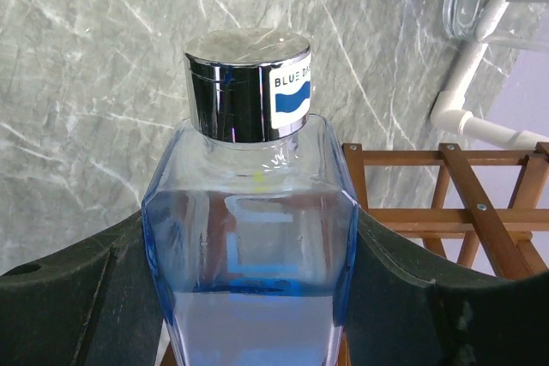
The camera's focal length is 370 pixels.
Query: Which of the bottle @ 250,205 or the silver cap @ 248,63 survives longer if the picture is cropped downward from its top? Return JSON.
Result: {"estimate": "the bottle"}
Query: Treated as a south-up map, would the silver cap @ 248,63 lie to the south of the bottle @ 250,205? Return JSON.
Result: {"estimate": "yes"}
